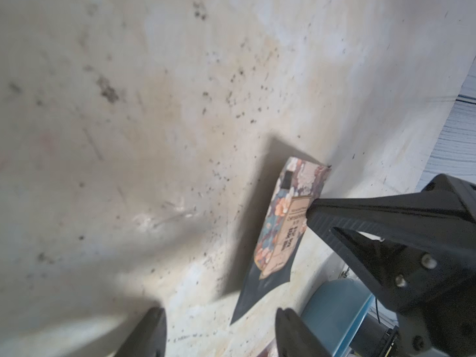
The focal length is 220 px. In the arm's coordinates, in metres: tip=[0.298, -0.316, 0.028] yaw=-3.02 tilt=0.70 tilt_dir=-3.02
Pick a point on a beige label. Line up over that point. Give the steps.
Beige label: at (292, 228)
Spot straight below the gripper: (195, 293)
Error right in the picture ≈ 0.068 m
Error up in the picture ≈ 0.007 m
Picture right, in the arm's axes = (cos(yaw), sin(yaw)) = (cos(-3.02), sin(-3.02)) = (-0.993, -0.121)
Picture up, in the arm's axes = (-sin(yaw), cos(yaw)) = (0.121, -0.993)
Move = error right * picture right + error up * picture up = 0.068 * (-0.993, -0.121) + 0.007 * (0.121, -0.993) = (-0.067, -0.015) m
Goal = tip + move = (0.298, -0.316) + (-0.067, -0.015) = (0.231, -0.331) m
Length of the move = sqrt((-0.067)^2 + (-0.015)^2) = 0.069 m
Lined up to begin with (within 0.02 m)? 0.069 >= 0.02, so no
